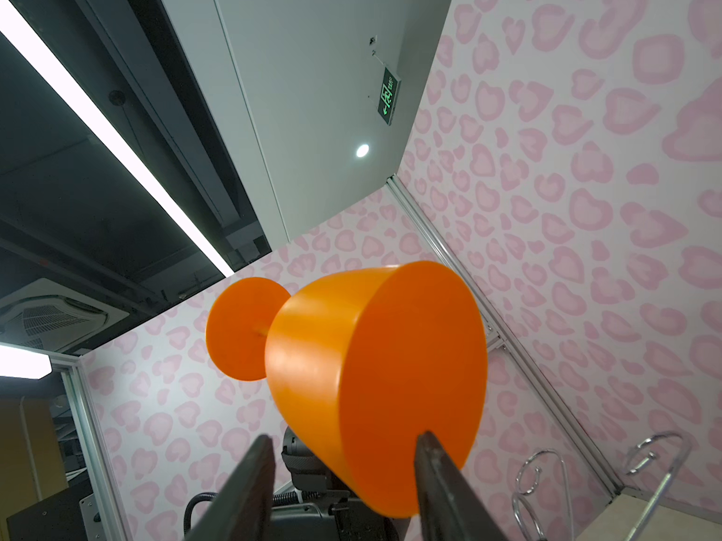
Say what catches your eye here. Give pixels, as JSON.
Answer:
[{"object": "close wine glass", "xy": [380, 378]}]

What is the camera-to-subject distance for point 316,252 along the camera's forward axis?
38.06 inches

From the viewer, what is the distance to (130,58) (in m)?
1.758

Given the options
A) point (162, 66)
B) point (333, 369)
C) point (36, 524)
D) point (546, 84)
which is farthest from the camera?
point (162, 66)

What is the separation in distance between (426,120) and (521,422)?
30.12 inches

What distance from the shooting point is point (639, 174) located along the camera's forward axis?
1.561 feet

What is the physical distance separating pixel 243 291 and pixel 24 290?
265.0cm

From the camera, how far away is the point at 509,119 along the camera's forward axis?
0.616m

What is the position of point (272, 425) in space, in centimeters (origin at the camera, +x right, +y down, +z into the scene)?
(-22.9, 37.3, 79.3)

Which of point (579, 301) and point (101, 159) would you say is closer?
point (579, 301)

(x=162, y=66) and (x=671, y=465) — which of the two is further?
(x=162, y=66)

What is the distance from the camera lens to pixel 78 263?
7.886 ft

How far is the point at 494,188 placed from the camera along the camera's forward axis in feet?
2.359

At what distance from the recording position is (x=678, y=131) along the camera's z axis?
42.0cm

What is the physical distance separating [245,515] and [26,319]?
3.022 metres

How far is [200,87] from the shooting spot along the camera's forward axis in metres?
1.619

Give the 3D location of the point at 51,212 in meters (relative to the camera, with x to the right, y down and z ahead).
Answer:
(-2.482, -0.436, 2.358)

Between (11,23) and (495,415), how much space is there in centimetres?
195.7
